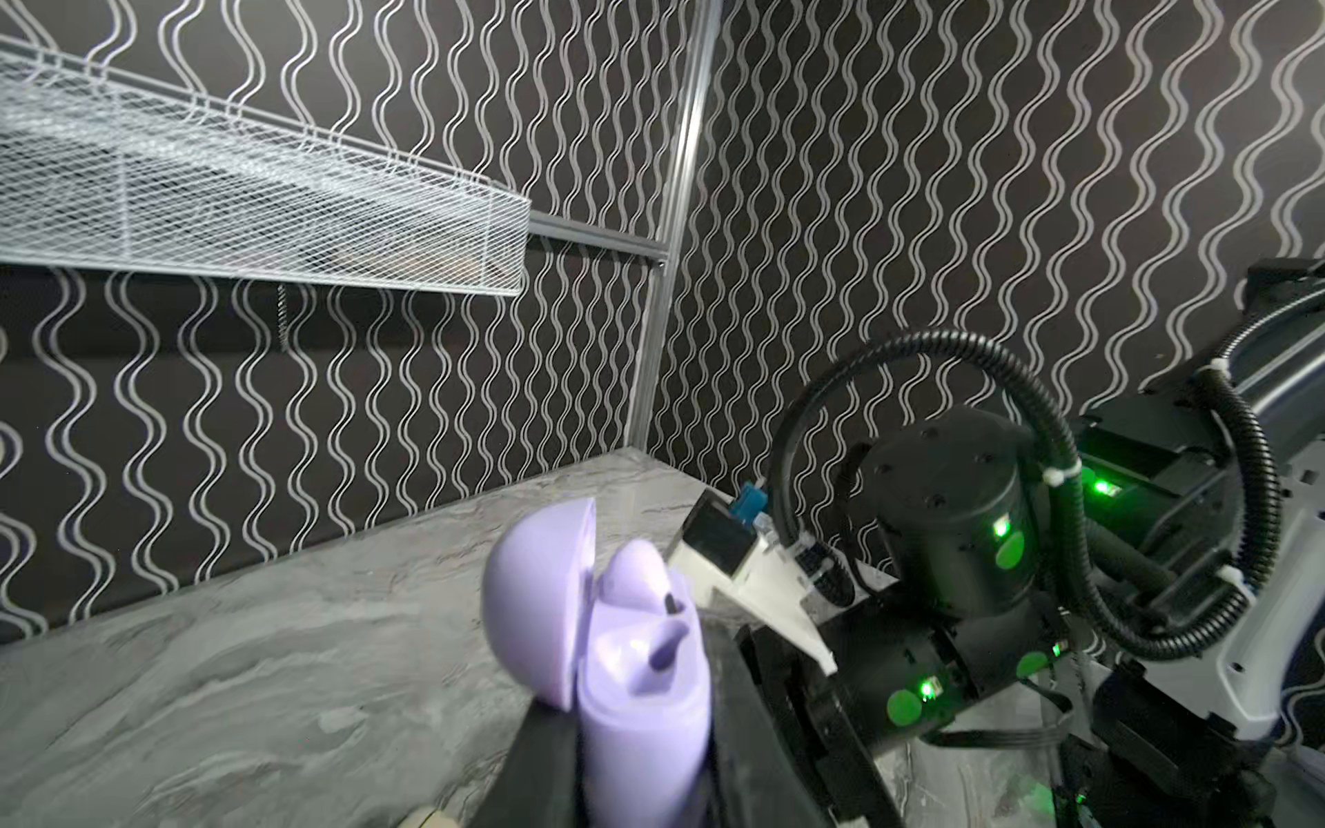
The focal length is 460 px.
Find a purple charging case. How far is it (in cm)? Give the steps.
Pixel: (600, 645)
Edge pixels: (549, 704), (697, 618)
Size in pixels = sqrt((697 - 549)^2 + (704 - 618)^2) = 171 px
True size ≈ 2.6 cm
Depth = focal length * true size / size in pixels = 460 * 2.6 / 171 = 7.0 cm
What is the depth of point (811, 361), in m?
0.812
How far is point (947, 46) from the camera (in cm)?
64.8
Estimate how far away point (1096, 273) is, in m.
0.575
